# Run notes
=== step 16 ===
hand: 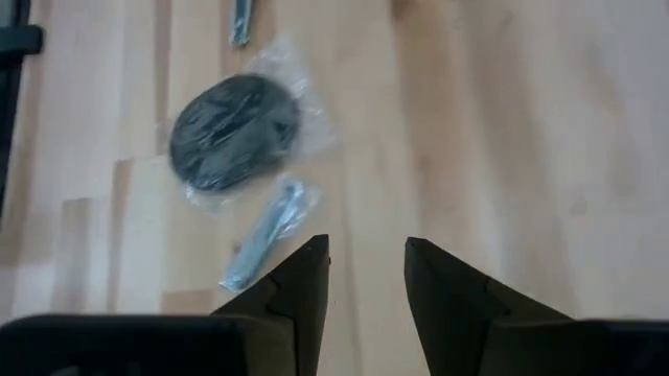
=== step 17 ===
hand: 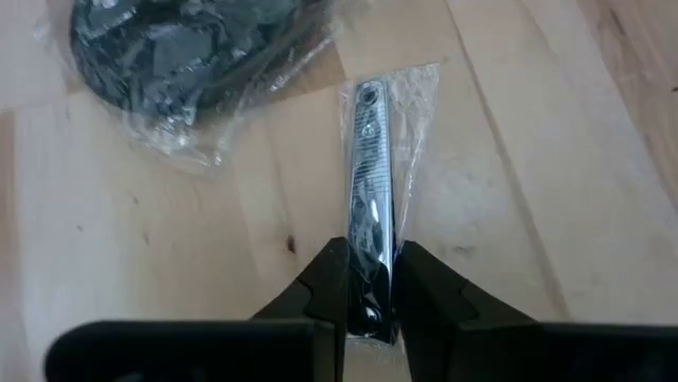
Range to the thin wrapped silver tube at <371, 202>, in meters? 0.103
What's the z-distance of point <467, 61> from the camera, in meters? 0.119
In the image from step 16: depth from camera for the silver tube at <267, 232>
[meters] 0.228
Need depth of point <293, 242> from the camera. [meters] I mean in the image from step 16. 0.226
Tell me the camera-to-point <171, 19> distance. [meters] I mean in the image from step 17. 0.117
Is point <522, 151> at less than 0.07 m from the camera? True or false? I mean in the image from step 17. false
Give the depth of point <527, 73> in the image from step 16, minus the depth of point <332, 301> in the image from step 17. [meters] 0.158
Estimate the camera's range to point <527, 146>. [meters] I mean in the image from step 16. 0.214
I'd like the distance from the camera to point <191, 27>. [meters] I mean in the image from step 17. 0.116
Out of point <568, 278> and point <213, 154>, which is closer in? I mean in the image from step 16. point <568, 278>
